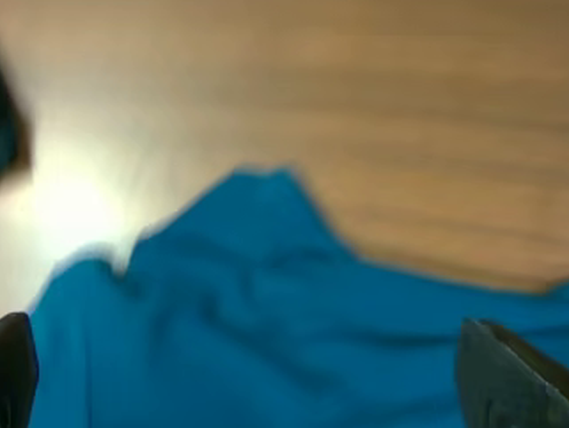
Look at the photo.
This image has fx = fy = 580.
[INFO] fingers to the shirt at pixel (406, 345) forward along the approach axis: 28 centimetres
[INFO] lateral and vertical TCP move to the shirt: 12 centimetres to the right; 28 centimetres down
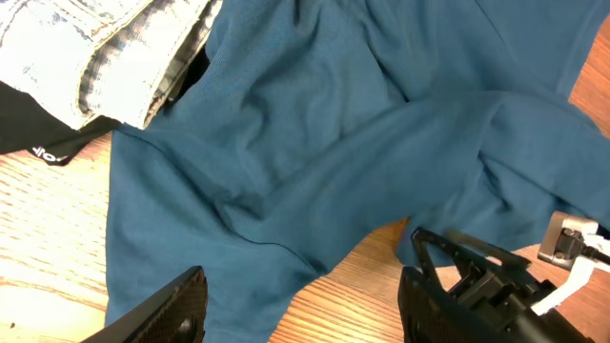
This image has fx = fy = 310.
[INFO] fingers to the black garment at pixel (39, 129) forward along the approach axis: 15 centimetres
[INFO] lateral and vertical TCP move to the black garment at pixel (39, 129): 20 centimetres to the left; 0 centimetres up
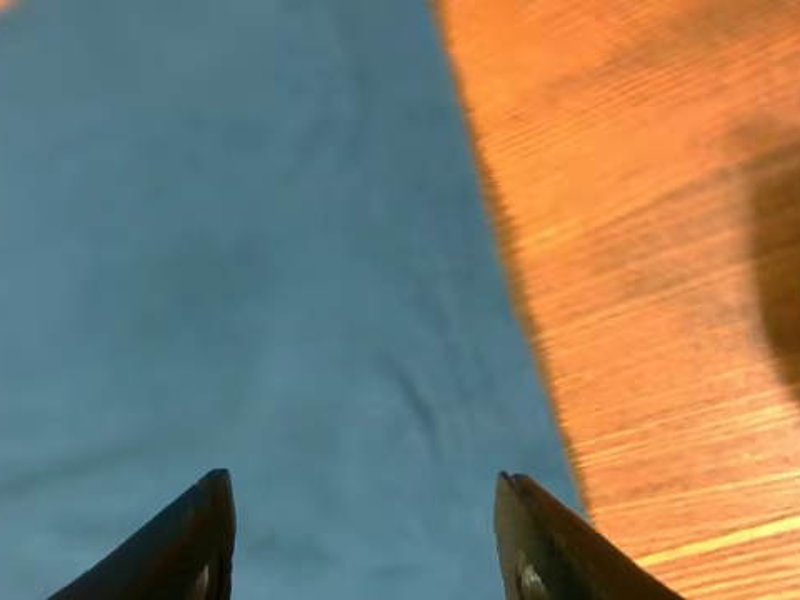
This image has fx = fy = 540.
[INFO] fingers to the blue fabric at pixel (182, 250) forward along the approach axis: 14 centimetres
